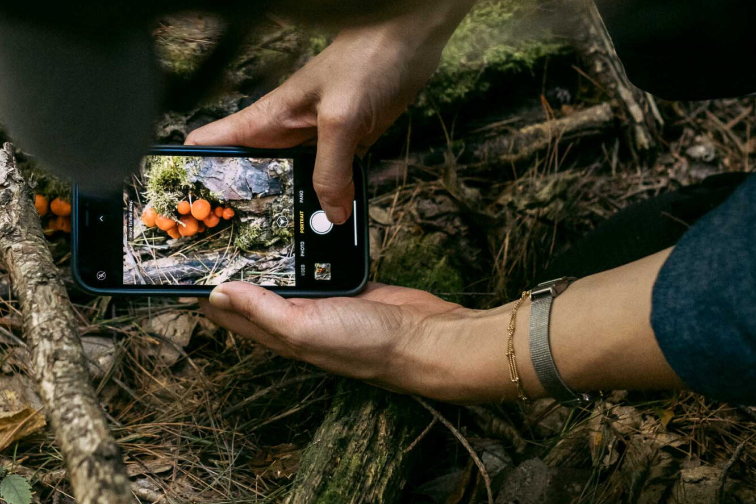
Input: I'd like to know the distance between the wristwatch at pixel (546, 350) and the gold chain bracelet at pixel (511, 350). In centimeters, please.
Output: 1.5
Input: Work out how far the gold chain bracelet at pixel (511, 350) is from the camera's viewpoint. In centimeters, please.
Output: 42.6
Input: For point (166, 413) and the wristwatch at pixel (546, 350), which is farther from the camera?
Output: point (166, 413)
Input: Straight-line distance, the smartphone at pixel (218, 226) to point (166, 413), in centimeters?
Output: 10.5
Input: camera to point (207, 346) longer than camera to point (407, 421)? True or false?
Output: True.
